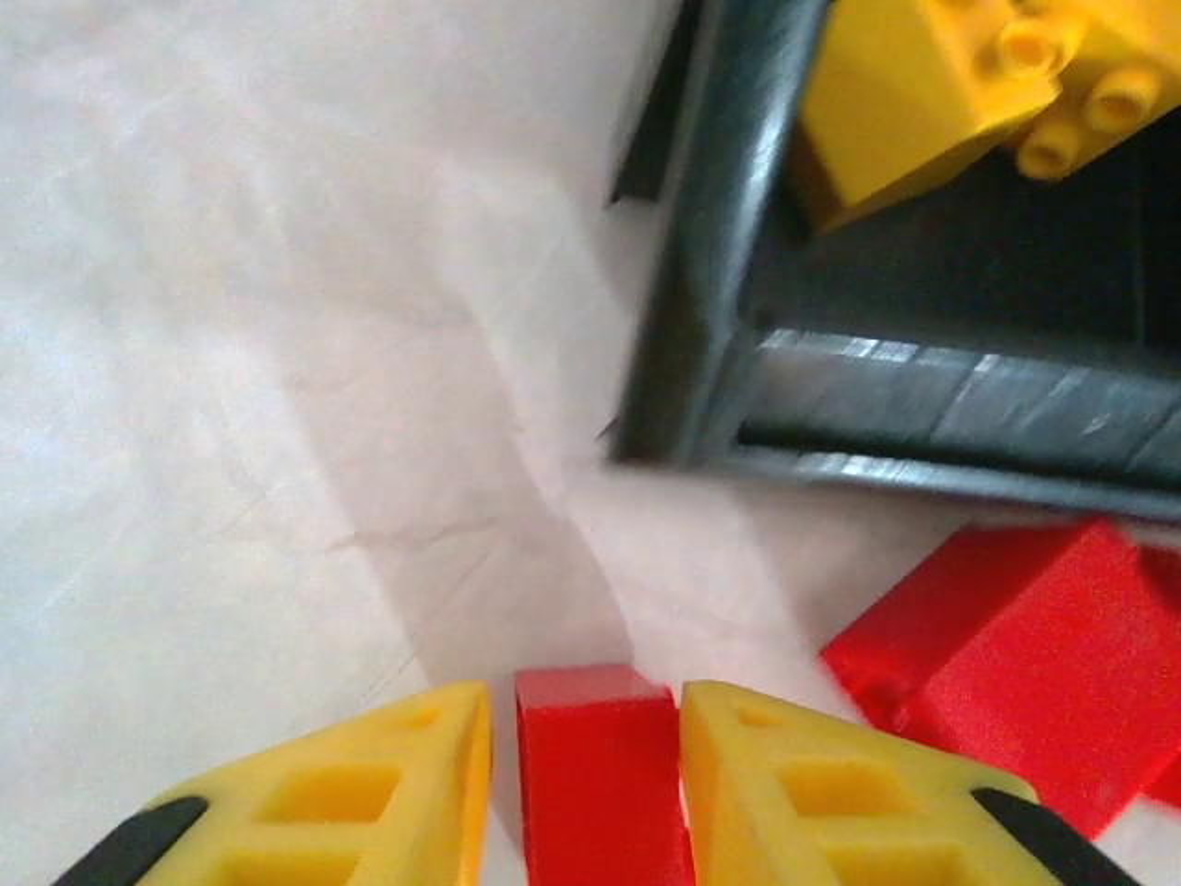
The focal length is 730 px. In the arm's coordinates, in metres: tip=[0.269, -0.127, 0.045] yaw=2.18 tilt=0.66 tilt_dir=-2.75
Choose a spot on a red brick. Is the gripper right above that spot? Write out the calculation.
Red brick: pixel (595, 783)
Going straight down, the gripper lands at: (583, 716)
Gap right in the picture ≈ 0.001 m
Gap up in the picture ≈ -0.008 m
Picture right, in the arm's axes = (cos(yaw), sin(yaw)) = (cos(2.18), sin(2.18)) = (-0.572, 0.820)
Picture up, in the arm's axes = (-sin(yaw), cos(yaw)) = (-0.820, -0.572)
Move = gap right × picture right + gap up × picture up = 0.001 × (-0.572, 0.820) + (-0.008) × (-0.820, -0.572) = (0.006, 0.005) m
Target = tip + move = (0.269, -0.127) + (0.006, 0.005) = (0.275, -0.122) m
Length of the move = √(0.006² + 0.005²) = 0.008 m
Lined up (within 0.02 m)? 0.008 < 0.02, so yes
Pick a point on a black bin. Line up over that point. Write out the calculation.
Black bin: pixel (709, 279)
Going straight down, the gripper lands at: (583, 716)
Gap right in the picture ≈ 0.010 m
Gap up in the picture ≈ 0.050 m
Picture right, in the arm's axes = (cos(yaw), sin(yaw)) = (cos(2.18), sin(2.18)) = (-0.572, 0.820)
Picture up, in the arm's axes = (-sin(yaw), cos(yaw)) = (-0.820, -0.572)
Move = gap right × picture right + gap up × picture up = 0.010 × (-0.572, 0.820) + 0.050 × (-0.820, -0.572) = (-0.047, -0.020) m
Target = tip + move = (0.269, -0.127) + (-0.047, -0.020) = (0.222, -0.147) m
Length of the move = √((-0.047)² + (-0.020)²) = 0.051 m
Already lined up (within 0.02 m)? 0.051 ≥ 0.02, so no
